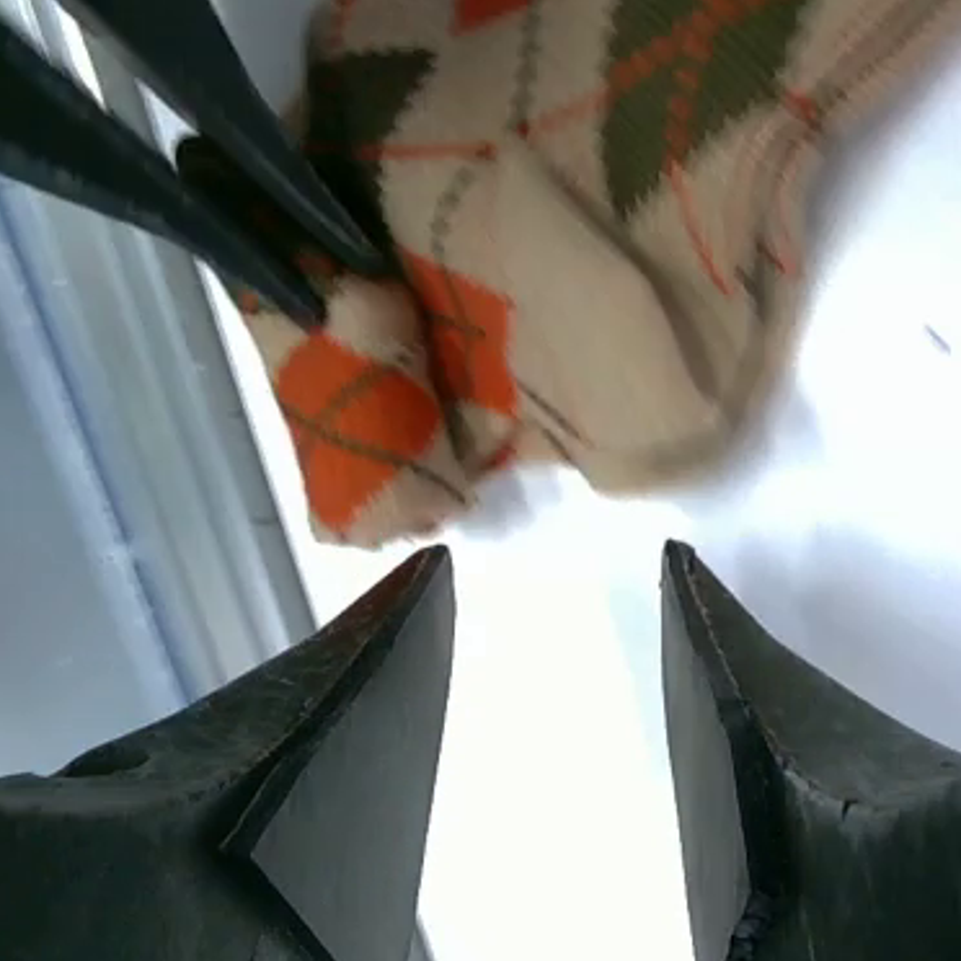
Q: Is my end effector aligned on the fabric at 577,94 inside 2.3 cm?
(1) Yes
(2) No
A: (2)
